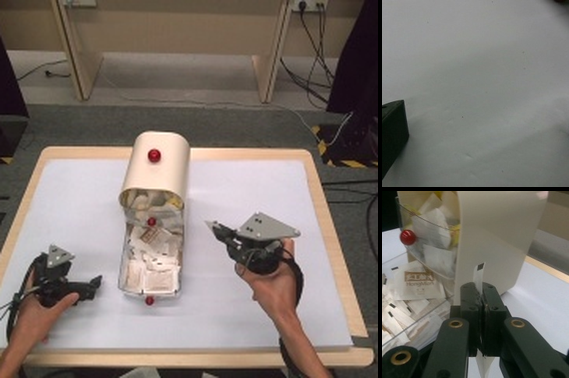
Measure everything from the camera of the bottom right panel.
[request] Estimate the depth separation of the spot at column 435, row 274 relative to the spot at column 450, row 200. Reply in plain English.
[reply] Around 4.7 centimeters deeper.
[request] what is distance between the spot at column 447, row 285 and the dispenser at column 498, row 238
Reply in plain English.
[reply] They're about 9.7 centimeters apart.
[request] how much further back is the spot at column 556, row 253 compared to the dispenser at column 498, row 238
Reply in plain English.
[reply] The spot at column 556, row 253 is 166.3 centimeters farther back.
[request] Give me the range from the camera to the spot at column 422, row 342. Reply in plain English.
[reply] Estimated at 21.0 centimeters.
[request] Find the distance between the spot at column 435, row 274 and the spot at column 422, row 342. Reply in plain English.
[reply] Roughly 9.7 centimeters.
